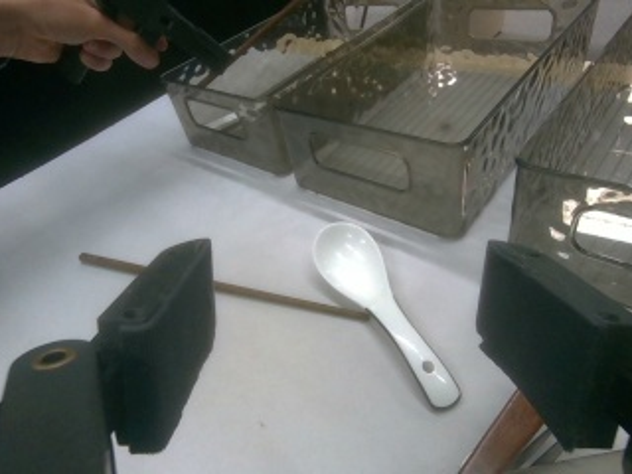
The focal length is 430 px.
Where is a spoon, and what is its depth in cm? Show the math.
Location: (346, 251)
Endpoints: (325, 230), (457, 387)
Size in the image = √((457 - 325)² + (387 - 230)²) = 205 px
Actual size ≈ 12.7 cm
Distance from the camera = focal length · actual size / size in the image = 430 · 12.7 / 205 = 26.6 cm
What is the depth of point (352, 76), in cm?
39.6
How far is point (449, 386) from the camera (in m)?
0.213
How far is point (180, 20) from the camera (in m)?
0.359
